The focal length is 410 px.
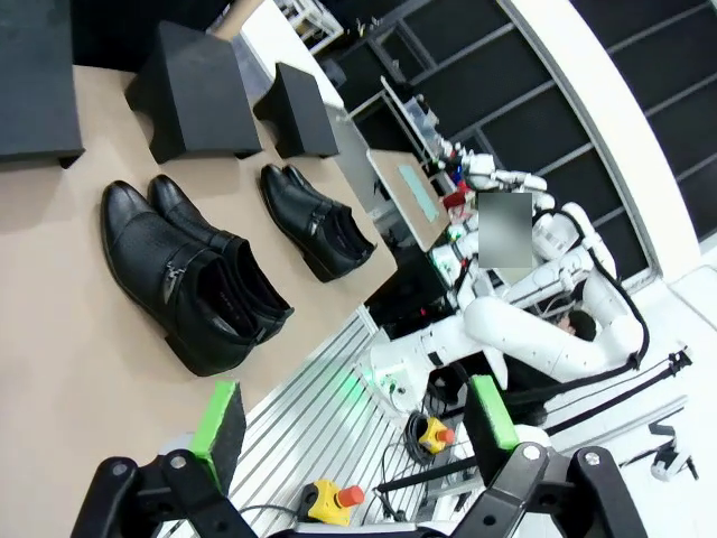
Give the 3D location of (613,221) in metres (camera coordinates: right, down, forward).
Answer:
(2.632, -0.553, 3.589)

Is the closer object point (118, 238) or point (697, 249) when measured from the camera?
point (118, 238)

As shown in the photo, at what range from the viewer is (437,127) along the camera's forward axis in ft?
13.50

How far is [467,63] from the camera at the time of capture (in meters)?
3.73

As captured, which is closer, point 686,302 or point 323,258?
point 323,258

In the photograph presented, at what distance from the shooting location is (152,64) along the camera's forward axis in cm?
51.4

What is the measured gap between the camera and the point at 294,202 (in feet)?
2.50

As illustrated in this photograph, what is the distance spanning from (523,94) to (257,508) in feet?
13.72

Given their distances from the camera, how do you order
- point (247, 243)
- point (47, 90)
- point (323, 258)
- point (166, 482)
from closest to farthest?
point (166, 482), point (47, 90), point (247, 243), point (323, 258)

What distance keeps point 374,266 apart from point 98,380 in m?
0.80

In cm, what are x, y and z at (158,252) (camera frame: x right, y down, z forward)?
(-21.8, -2.4, 40.9)

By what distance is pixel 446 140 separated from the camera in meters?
4.11

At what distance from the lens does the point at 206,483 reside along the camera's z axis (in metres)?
0.09

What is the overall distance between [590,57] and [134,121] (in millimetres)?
3954

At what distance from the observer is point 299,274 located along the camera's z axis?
75.2 cm

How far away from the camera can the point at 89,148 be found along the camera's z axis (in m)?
0.44

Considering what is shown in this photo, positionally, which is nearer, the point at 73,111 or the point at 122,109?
the point at 73,111

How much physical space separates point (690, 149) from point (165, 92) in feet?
14.08

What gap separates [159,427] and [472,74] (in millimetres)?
4291

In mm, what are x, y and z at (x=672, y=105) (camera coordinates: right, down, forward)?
(3002, -1611, 2784)

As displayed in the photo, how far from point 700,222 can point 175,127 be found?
4415mm

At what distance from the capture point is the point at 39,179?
359 mm

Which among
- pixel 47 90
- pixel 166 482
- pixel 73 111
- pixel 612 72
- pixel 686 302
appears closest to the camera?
pixel 166 482
